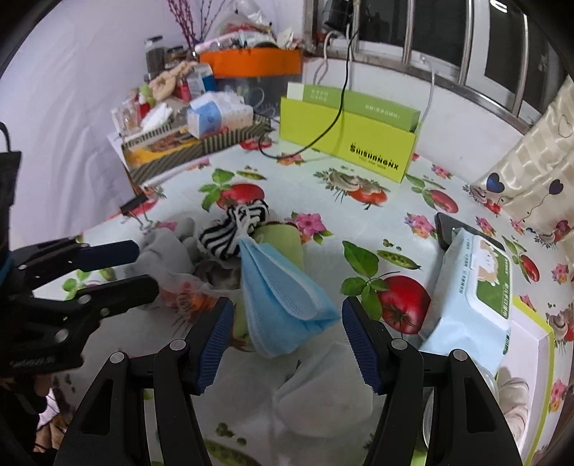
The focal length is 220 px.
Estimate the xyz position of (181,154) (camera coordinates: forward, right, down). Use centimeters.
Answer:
(35.4, -19.6, -16.7)

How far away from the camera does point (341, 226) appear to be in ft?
0.861

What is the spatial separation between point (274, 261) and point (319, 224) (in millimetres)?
135

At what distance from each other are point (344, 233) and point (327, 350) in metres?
0.156

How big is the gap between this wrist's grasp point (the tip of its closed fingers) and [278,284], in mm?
14

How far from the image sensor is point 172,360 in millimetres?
64

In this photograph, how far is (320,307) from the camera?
0.400ft

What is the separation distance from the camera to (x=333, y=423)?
0.099m

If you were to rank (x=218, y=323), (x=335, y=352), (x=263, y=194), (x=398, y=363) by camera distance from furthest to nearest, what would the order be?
(x=263, y=194) → (x=335, y=352) → (x=218, y=323) → (x=398, y=363)

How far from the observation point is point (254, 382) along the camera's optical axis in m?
0.146

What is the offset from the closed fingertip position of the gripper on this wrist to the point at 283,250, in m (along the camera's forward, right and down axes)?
(0.060, -0.004, -0.031)

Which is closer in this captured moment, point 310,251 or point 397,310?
point 397,310

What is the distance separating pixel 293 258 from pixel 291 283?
5.4 centimetres

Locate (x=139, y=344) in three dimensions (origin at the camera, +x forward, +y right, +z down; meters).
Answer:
(0.155, -0.136, 0.093)

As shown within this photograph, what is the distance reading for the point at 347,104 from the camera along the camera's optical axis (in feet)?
1.020

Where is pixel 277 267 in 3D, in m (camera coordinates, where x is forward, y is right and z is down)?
(0.139, -0.006, 0.015)

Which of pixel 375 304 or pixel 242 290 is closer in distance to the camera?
pixel 242 290

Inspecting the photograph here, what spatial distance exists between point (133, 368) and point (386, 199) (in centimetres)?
34.3

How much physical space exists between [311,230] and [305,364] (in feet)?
0.532

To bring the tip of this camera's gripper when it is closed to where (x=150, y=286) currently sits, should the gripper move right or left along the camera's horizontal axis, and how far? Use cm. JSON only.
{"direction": "left", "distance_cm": 8.2}

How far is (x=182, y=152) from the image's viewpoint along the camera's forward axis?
0.353 m

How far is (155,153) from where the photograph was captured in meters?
0.411

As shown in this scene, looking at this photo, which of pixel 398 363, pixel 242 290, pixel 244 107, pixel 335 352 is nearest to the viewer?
pixel 398 363

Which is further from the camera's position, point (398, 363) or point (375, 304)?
point (375, 304)

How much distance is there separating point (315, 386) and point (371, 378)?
0.052 metres

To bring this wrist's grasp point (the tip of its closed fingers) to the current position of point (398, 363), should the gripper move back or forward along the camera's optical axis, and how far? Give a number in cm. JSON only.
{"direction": "back", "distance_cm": 6.4}

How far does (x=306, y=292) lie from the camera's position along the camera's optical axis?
0.417ft
